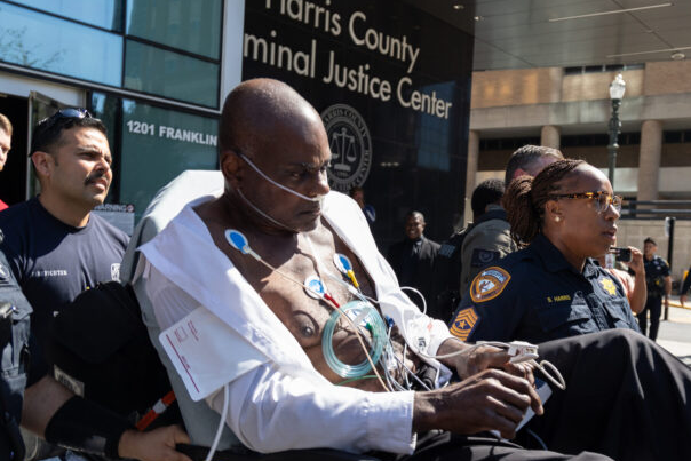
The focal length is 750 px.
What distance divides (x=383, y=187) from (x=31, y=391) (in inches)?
399

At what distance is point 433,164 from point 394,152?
108 cm

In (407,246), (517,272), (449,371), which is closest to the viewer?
(449,371)

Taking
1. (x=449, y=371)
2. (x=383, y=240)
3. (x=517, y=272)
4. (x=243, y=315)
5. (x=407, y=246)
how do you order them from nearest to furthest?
(x=243, y=315) < (x=449, y=371) < (x=517, y=272) < (x=407, y=246) < (x=383, y=240)

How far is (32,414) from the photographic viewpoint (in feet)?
7.32

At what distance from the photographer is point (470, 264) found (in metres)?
4.61

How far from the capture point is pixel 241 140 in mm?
2464

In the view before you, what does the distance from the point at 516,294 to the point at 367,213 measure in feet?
16.0

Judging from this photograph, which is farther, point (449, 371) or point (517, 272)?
point (517, 272)

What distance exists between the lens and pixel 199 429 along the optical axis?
2166mm

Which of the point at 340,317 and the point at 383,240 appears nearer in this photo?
the point at 340,317

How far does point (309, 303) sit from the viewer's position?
237 cm

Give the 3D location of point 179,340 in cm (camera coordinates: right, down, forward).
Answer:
(-46, 31, 212)

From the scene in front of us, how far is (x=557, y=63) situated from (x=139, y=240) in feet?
50.6

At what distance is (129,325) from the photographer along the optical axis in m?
2.30

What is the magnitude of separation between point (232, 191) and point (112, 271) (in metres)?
0.91

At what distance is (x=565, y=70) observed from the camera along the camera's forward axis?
122 ft

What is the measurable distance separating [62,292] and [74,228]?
0.34 metres

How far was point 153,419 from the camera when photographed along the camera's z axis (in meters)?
2.36

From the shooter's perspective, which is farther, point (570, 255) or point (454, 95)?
point (454, 95)

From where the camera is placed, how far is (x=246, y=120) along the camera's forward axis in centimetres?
245

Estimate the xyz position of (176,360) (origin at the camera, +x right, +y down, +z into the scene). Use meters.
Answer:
(-0.46, 0.36, 2.11)

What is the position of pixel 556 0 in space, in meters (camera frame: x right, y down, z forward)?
(3.44, -3.74, 12.10)
